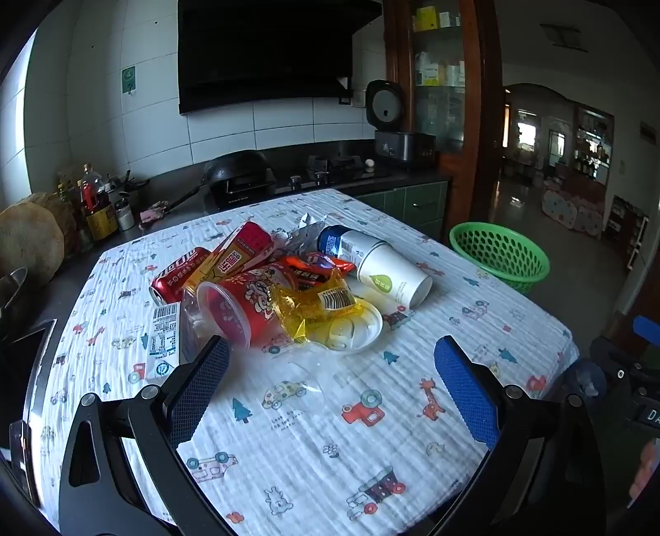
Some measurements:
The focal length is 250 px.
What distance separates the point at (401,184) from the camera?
Approx. 1.030 m.
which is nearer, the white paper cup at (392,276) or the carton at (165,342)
The carton.
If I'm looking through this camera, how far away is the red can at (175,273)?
Approx. 0.316 m.
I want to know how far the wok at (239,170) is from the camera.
Approx. 0.891 m.
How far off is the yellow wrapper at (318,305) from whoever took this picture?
Approx. 0.254 m.
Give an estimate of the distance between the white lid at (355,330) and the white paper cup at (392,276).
Approx. 0.083 m.
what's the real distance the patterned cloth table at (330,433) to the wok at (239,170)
Approx. 0.938 m.
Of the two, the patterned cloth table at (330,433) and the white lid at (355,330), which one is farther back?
The white lid.
